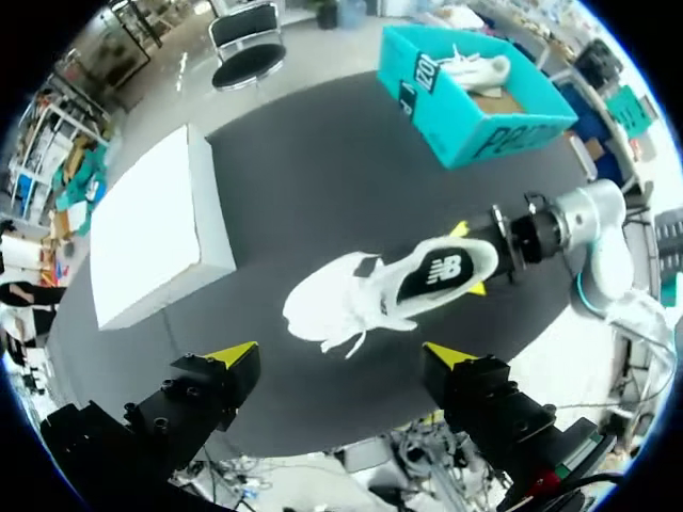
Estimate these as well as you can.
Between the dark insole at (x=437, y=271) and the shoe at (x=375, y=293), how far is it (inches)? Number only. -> 4.0
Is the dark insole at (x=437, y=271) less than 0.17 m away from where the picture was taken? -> No
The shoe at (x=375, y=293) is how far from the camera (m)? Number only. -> 0.276
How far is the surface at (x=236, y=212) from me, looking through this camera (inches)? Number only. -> 14.3
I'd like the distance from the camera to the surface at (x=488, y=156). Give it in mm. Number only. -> 341
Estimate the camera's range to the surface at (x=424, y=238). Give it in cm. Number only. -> 35.0
